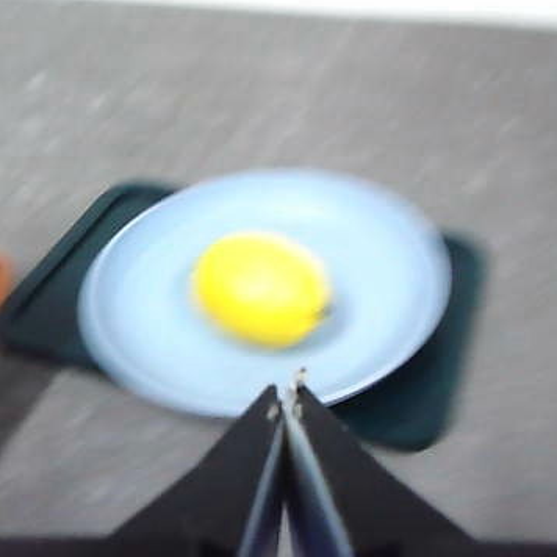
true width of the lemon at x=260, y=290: 7 centimeters
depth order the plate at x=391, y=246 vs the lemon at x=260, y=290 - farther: the plate
